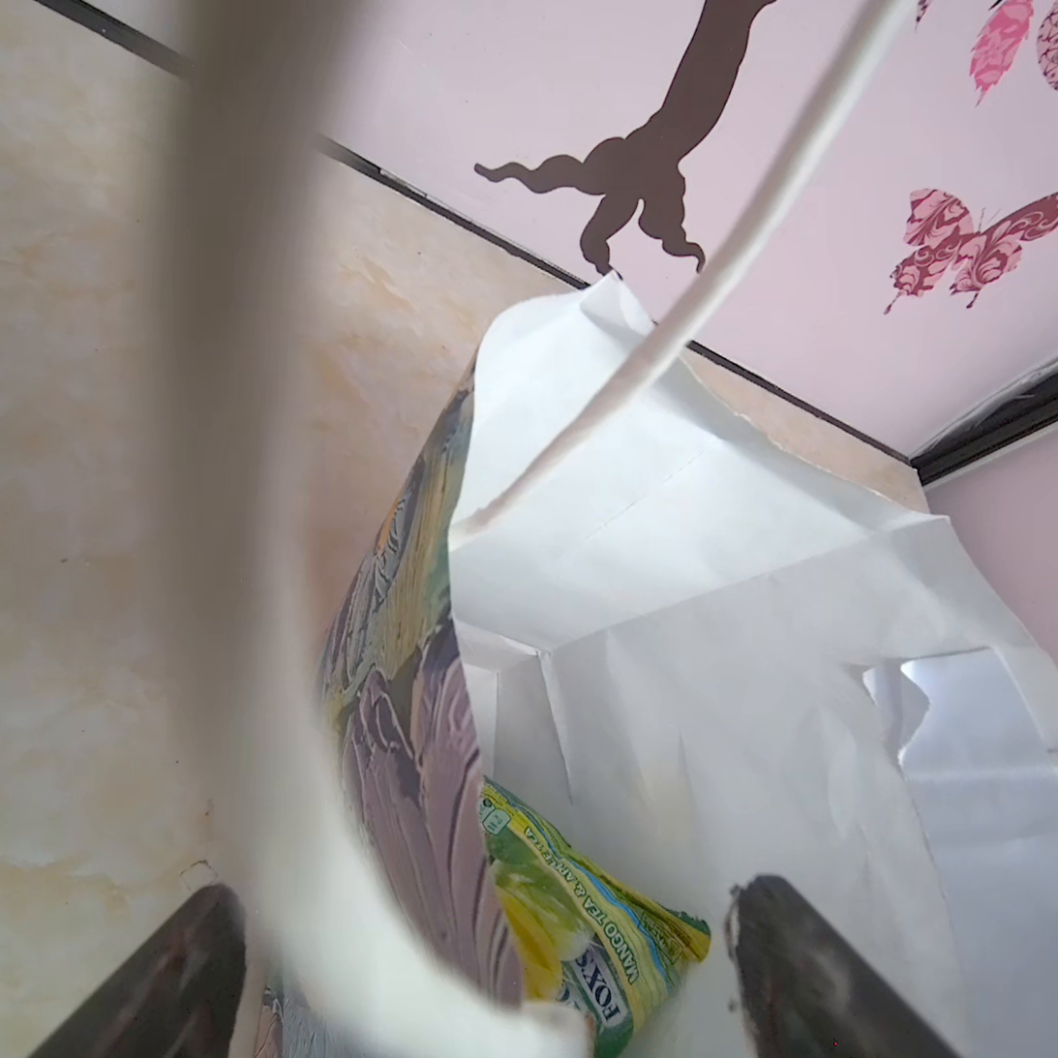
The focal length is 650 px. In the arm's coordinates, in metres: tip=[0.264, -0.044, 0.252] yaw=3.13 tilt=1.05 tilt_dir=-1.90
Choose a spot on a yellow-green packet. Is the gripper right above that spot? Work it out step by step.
Yellow-green packet: at (574, 906)
Where the gripper would land: (213, 938)
Gap right in the picture: about 0.120 m
Gap up in the picture: about 0.008 m
Picture right, in the arm's axes = (cos(yaw), sin(yaw)) = (cos(3.13), sin(3.13)) = (-1.000, 0.012)
Picture up, in the arm's axes = (-sin(yaw), cos(yaw)) = (-0.012, -1.000)
Move = gap right * picture right + gap up * picture up = 0.120 * (-1.000, 0.012) + 0.008 * (-0.012, -1.000) = (-0.120, -0.007) m
New position = tip + move = (0.264, -0.044) + (-0.120, -0.007) = (0.144, -0.051) m
Distance to move = sqrt((-0.120)^2 + (-0.007)^2) = 0.120 m
Lined up (within 0.02 m)? 0.120 >= 0.02, so no
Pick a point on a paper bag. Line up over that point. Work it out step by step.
Paper bag: at (705, 603)
Where the gripper would land: (213, 938)
Gap right in the picture: about 0.139 m
Gap up in the picture: about 0.107 m
Picture right, in the arm's axes = (cos(yaw), sin(yaw)) = (cos(3.13), sin(3.13)) = (-1.000, 0.012)
Picture up, in the arm's axes = (-sin(yaw), cos(yaw)) = (-0.012, -1.000)
Move = gap right * picture right + gap up * picture up = 0.139 * (-1.000, 0.012) + 0.107 * (-0.012, -1.000) = (-0.140, -0.105) m
New position = tip + move = (0.264, -0.044) + (-0.140, -0.105) = (0.124, -0.149) m
Distance to move = sqrt((-0.140)^2 + (-0.105)^2) = 0.175 m
Lined up already (within 0.02 m)? 0.175 >= 0.02, so no
